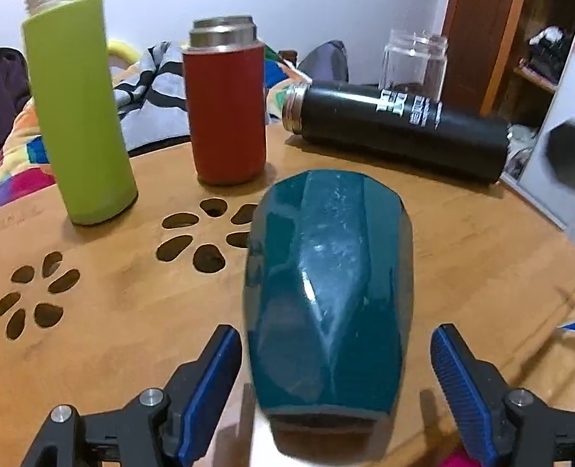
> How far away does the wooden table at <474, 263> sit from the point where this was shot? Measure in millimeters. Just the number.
200
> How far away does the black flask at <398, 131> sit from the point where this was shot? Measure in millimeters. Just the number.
270
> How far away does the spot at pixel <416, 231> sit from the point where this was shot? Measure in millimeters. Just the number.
225
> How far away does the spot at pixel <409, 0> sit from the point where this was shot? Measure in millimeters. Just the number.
1806
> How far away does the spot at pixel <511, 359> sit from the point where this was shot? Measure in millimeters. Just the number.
142
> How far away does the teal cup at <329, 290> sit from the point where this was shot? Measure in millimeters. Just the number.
102
